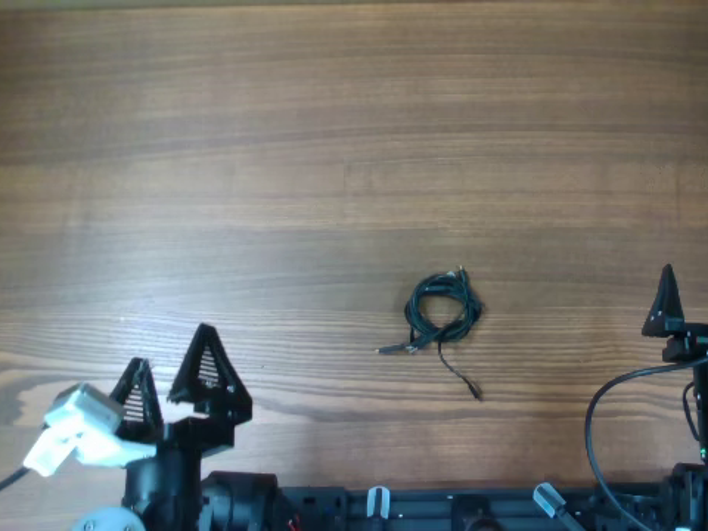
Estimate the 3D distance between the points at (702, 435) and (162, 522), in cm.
50.1
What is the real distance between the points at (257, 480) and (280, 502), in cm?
3.9
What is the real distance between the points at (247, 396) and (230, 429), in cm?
3.0
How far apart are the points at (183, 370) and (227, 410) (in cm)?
4.8
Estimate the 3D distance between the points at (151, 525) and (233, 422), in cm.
12.7
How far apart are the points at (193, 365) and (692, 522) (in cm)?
47.8
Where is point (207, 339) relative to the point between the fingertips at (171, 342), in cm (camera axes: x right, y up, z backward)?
4.2, 0.6, 2.9
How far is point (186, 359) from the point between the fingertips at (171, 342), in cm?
6.8
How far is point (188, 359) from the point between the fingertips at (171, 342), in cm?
7.1
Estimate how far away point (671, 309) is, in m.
0.691
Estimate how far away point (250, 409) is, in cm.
55.4
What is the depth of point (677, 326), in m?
0.680
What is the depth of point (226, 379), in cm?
56.6
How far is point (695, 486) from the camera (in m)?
0.646
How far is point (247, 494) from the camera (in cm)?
69.1
